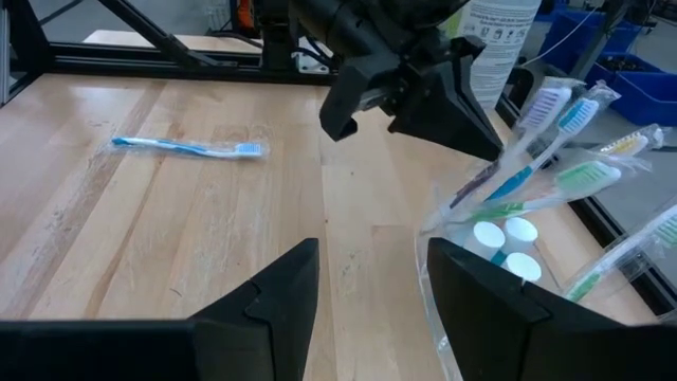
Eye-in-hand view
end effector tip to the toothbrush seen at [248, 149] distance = 34.1 centimetres
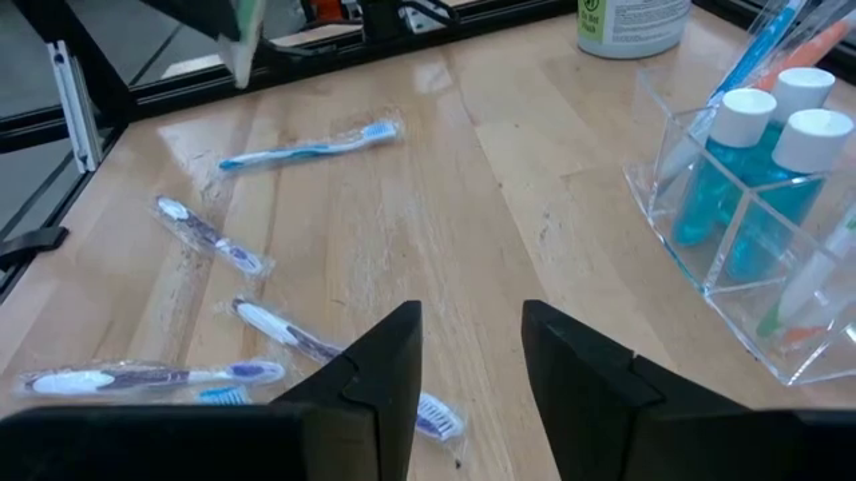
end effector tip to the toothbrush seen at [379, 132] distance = 33.3 centimetres
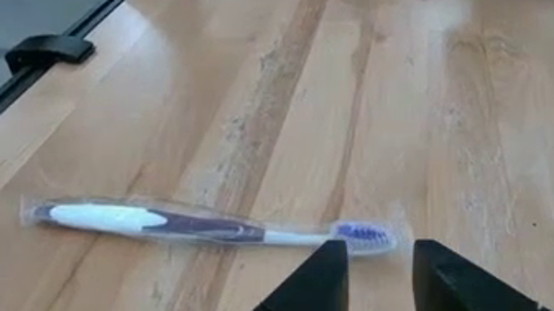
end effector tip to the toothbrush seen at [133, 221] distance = 19.0 centimetres
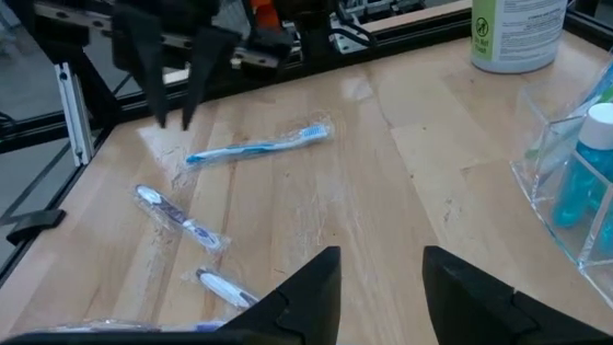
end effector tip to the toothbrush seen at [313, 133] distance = 33.5 centimetres
